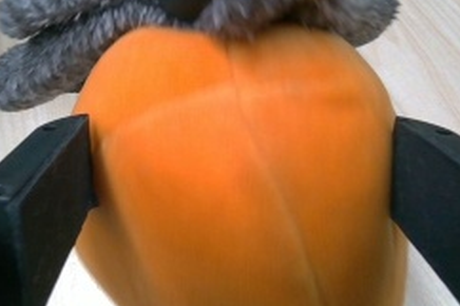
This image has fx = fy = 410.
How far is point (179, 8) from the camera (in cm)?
10.3
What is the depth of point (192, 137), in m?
0.08
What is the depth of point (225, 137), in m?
0.08
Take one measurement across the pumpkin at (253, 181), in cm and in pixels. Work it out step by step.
True size ≈ 6.3 cm
Edge pixels: (95, 184), (387, 180)
Size in the image = sqrt((387 - 95)^2 + (184 - 180)^2) = 292 px
